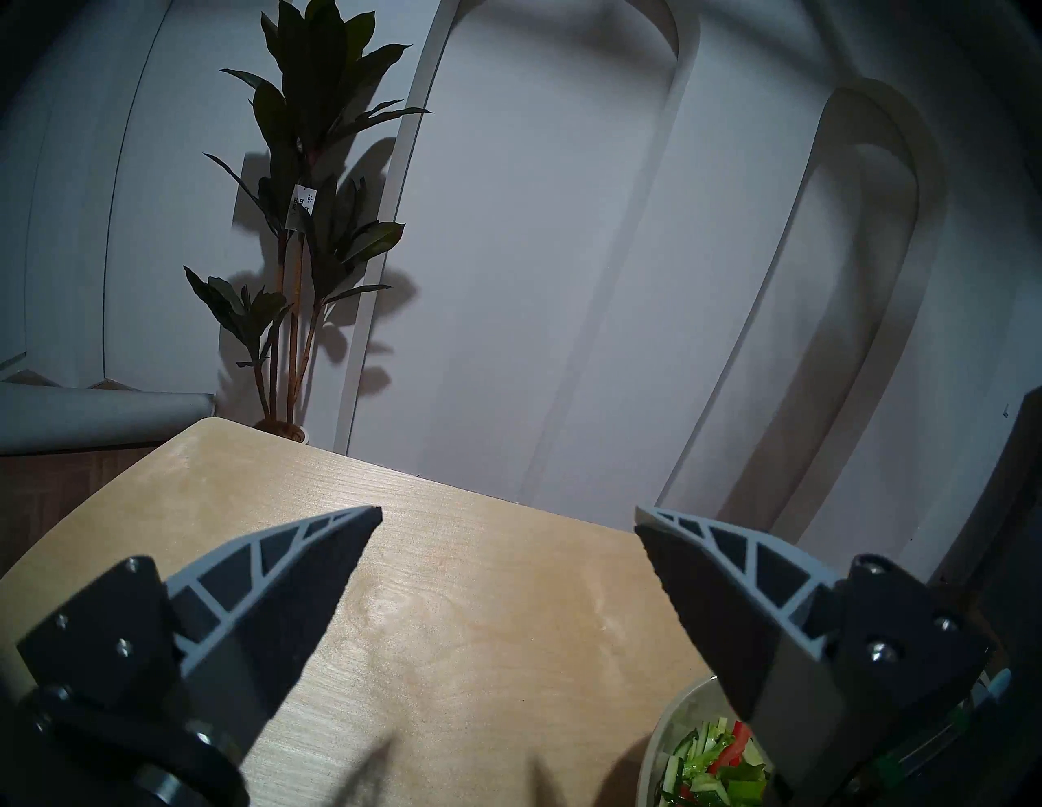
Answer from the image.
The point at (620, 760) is 0.0 inches above the tabletop.
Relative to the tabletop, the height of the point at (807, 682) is 9.1 inches.
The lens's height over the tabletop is 10.9 inches.
